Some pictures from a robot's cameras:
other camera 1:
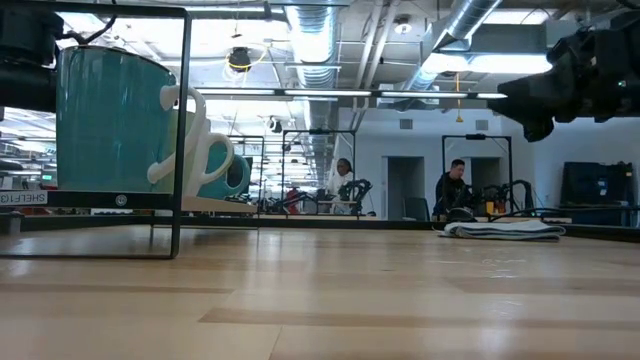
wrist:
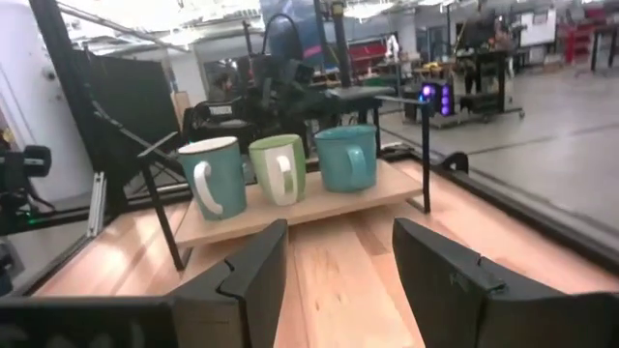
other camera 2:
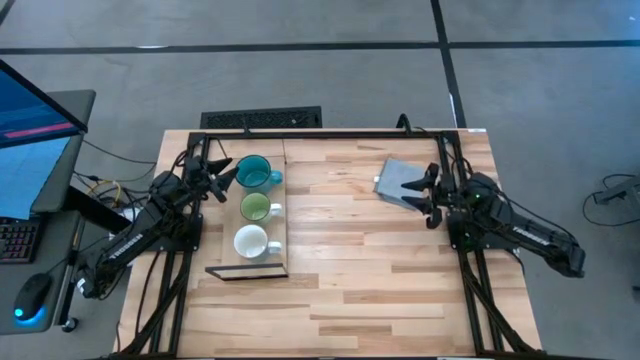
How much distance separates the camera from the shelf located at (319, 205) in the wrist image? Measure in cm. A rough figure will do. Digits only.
51
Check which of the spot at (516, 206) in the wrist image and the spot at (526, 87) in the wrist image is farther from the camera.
spot at (526, 87) in the wrist image
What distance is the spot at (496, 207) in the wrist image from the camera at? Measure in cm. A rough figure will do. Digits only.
50
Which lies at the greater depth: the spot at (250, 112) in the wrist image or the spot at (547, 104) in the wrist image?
spot at (547, 104) in the wrist image
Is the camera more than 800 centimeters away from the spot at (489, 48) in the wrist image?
No
